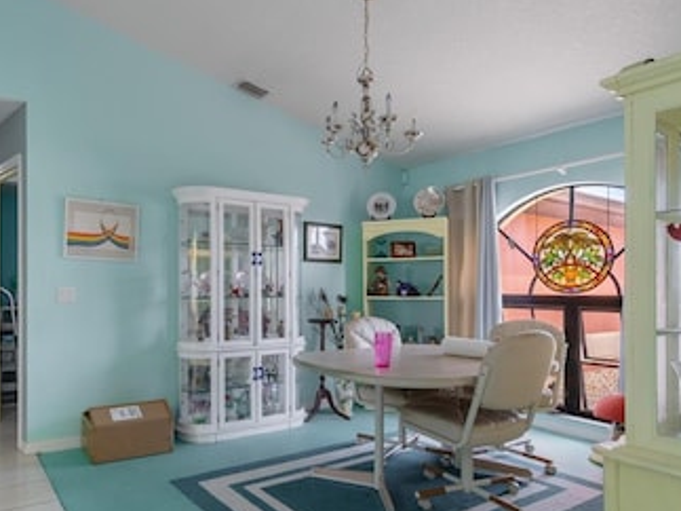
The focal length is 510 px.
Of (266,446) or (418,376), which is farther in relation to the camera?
(266,446)

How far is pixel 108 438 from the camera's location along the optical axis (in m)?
3.06

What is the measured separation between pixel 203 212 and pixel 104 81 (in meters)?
1.21

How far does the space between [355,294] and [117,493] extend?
303 centimetres

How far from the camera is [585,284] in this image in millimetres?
4398

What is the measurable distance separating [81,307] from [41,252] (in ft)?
1.57

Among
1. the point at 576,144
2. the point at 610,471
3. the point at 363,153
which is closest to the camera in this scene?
the point at 610,471

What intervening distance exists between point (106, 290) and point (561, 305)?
3615mm

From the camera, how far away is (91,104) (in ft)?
11.3

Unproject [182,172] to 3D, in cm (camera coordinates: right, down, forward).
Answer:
(-130, -67, 392)

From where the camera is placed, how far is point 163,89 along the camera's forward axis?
12.5 feet

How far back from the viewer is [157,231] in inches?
149

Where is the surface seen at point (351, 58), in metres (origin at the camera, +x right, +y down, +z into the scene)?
(0.03, -1.34, 3.54)

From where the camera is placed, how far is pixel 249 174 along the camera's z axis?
4345 mm

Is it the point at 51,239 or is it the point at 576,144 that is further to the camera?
the point at 576,144

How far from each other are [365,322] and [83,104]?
2.60 metres

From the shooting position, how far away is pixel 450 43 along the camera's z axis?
3249 mm

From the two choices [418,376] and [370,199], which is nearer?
[418,376]

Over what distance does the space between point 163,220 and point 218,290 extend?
0.71 metres

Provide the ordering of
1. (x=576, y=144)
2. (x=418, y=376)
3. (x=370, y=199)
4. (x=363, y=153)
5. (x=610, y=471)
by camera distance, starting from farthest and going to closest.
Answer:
(x=370, y=199) > (x=576, y=144) > (x=363, y=153) > (x=418, y=376) > (x=610, y=471)

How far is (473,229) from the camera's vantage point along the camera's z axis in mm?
4700

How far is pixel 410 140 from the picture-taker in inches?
113

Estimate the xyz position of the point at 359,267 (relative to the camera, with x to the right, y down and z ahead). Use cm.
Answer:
(13, 12, 518)
